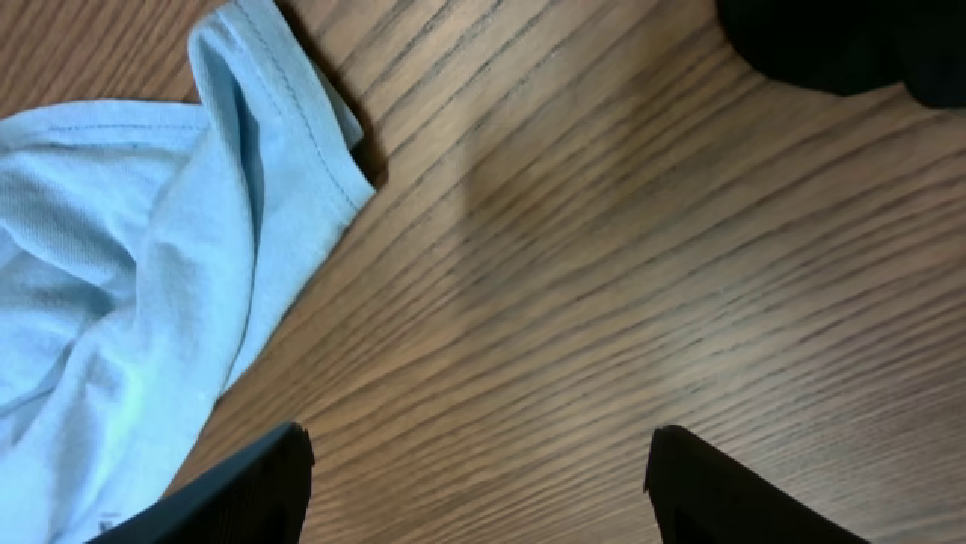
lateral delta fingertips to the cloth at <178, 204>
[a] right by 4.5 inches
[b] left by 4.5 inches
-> b
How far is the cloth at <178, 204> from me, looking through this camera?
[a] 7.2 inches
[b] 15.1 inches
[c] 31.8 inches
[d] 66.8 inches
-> a
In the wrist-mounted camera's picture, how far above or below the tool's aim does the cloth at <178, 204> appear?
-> up by 0.7 inches
